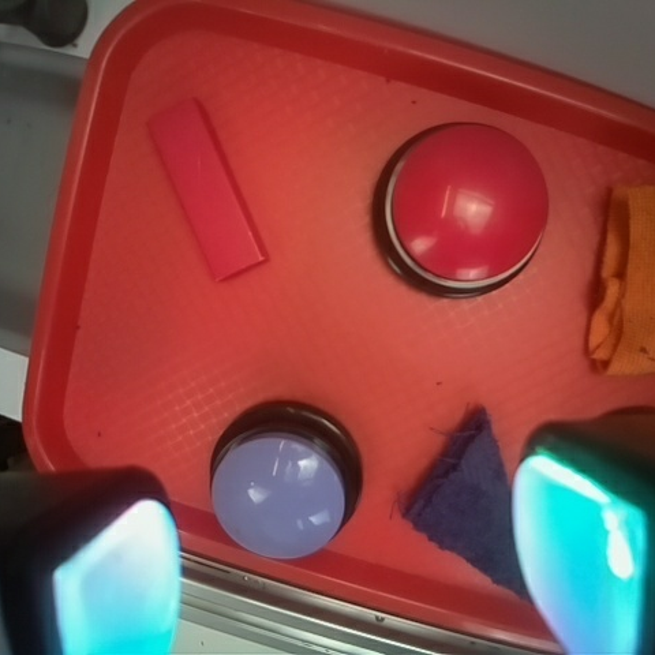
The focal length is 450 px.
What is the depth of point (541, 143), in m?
0.224
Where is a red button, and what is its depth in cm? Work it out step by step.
Location: (468, 197)
Opposite edges: (467, 124), (467, 287)
Span in the image = 287 - 124 = 163 px
Actual span ≈ 7.1 cm
Distance from the camera = focal length · actual span / span in the image = 450 · 7.1 / 163 = 19.6 cm
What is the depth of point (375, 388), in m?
0.246
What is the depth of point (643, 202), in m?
0.198
